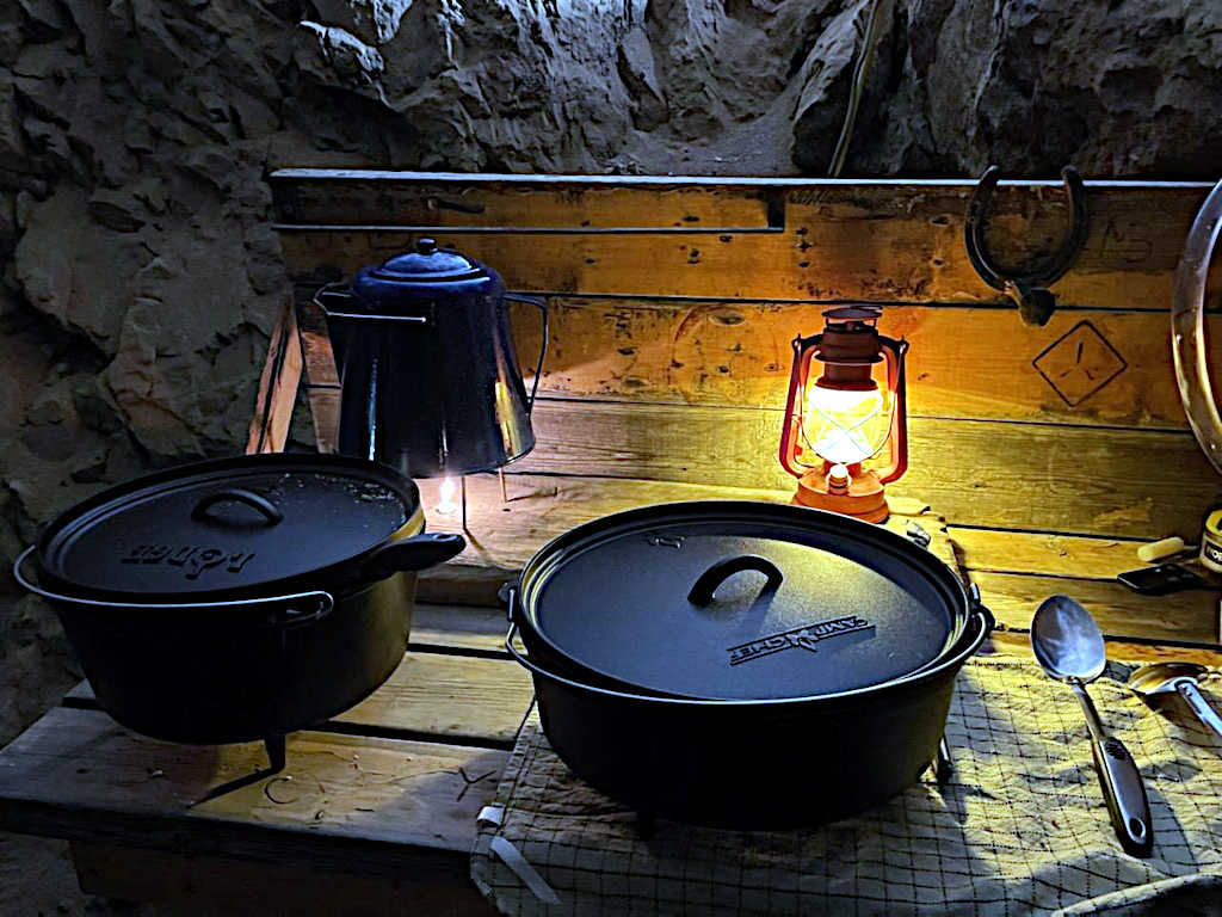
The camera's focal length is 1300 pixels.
- What's the real length of the oil lantern, longest dimension?
A: 1.2 feet
B: 0.7 feet
- B: 0.7 feet
- What would the black dutch oven lid at <740, 601> measure tip to tip?
A: 1.2 feet
B: 0.2 feet
C: 0.1 feet
D: 0.5 feet
- A: 1.2 feet
- Let me know the depth of the coffee pot lid at <429, 265>.
A: 7.5 feet
B: 4.6 feet
- B: 4.6 feet
